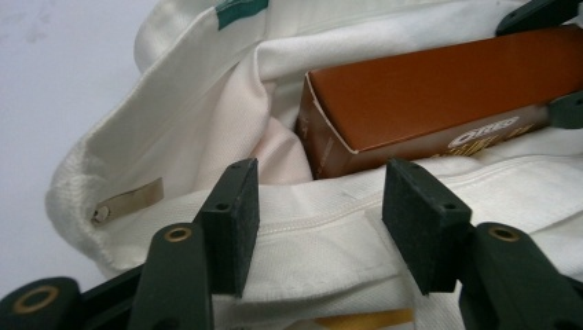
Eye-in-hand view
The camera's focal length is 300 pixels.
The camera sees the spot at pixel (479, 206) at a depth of 123 mm.
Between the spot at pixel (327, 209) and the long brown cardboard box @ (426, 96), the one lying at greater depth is the long brown cardboard box @ (426, 96).
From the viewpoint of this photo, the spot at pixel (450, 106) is 140 mm away.
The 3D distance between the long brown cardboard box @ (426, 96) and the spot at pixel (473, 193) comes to 49 mm.
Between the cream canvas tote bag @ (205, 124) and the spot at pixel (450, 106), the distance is 113 mm.
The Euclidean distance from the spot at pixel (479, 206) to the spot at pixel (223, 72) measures 124 mm.
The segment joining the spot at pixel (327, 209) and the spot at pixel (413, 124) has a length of 55 mm.
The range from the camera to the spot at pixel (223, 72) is 134 mm.
